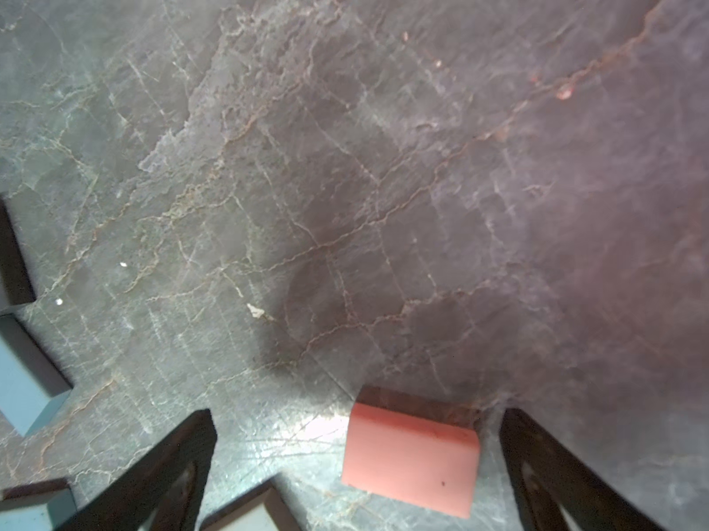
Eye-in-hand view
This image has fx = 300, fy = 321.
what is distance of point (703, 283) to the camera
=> 3.6 inches.
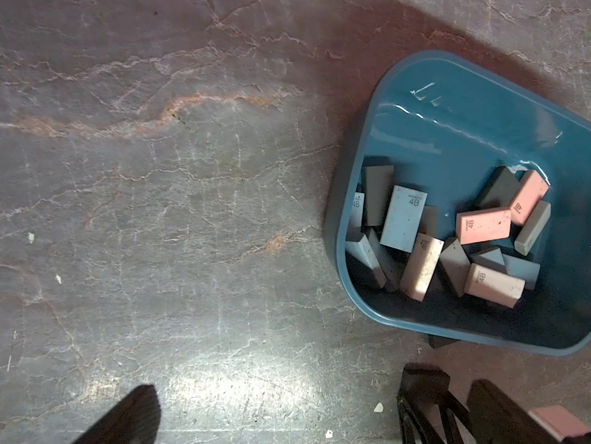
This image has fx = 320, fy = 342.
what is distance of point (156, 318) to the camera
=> 9.1 inches.
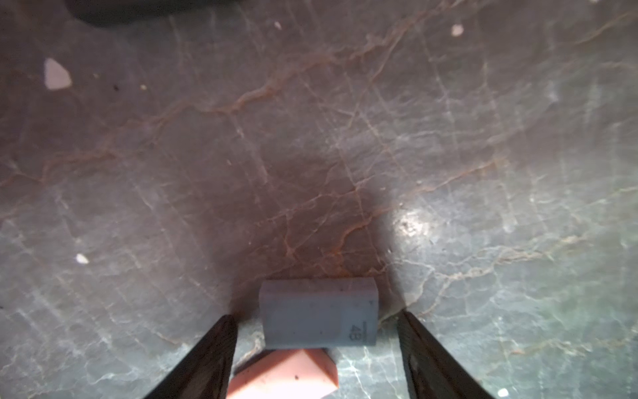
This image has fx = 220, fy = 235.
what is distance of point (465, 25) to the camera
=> 2.6 inches.
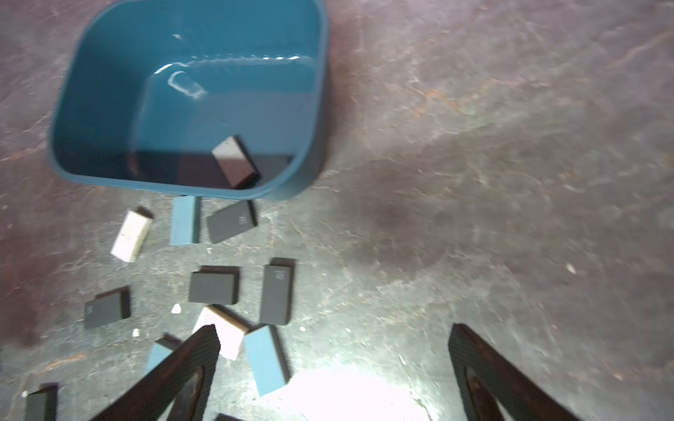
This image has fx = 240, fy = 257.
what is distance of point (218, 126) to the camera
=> 9.7 inches.
